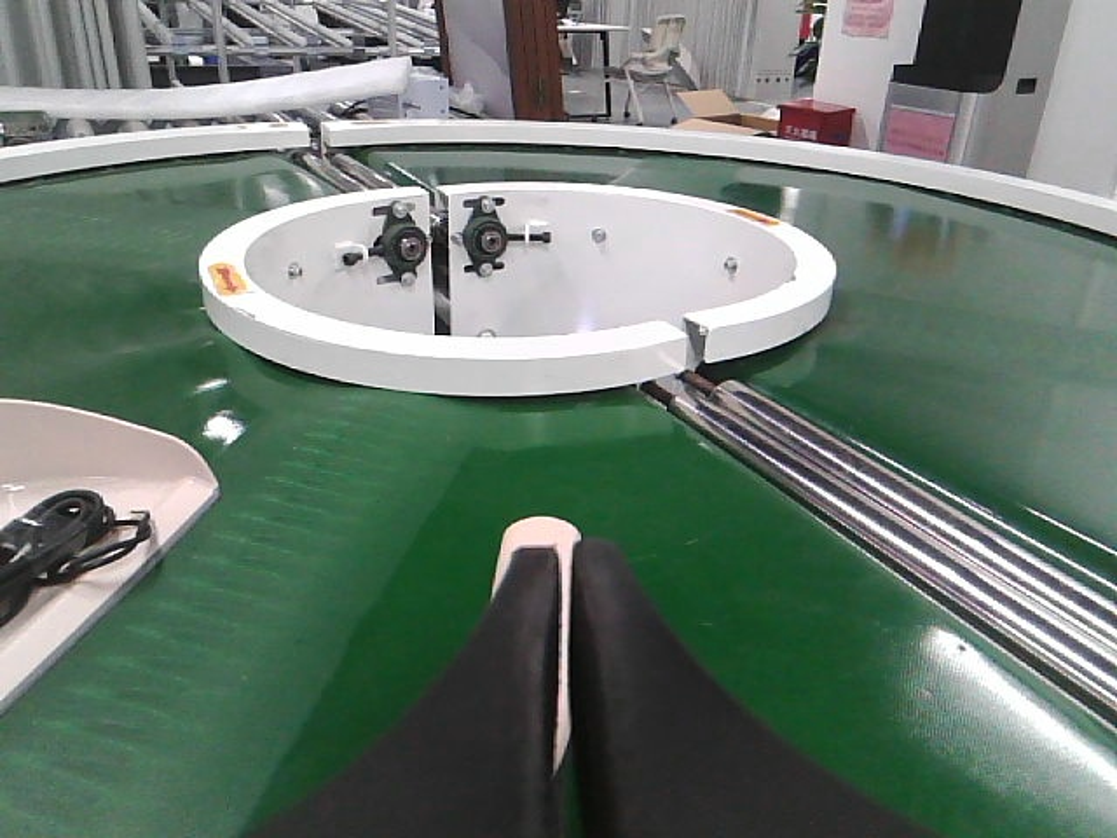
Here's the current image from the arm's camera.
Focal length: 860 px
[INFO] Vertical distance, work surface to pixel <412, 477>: 0 centimetres.
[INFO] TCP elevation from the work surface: 21 centimetres.
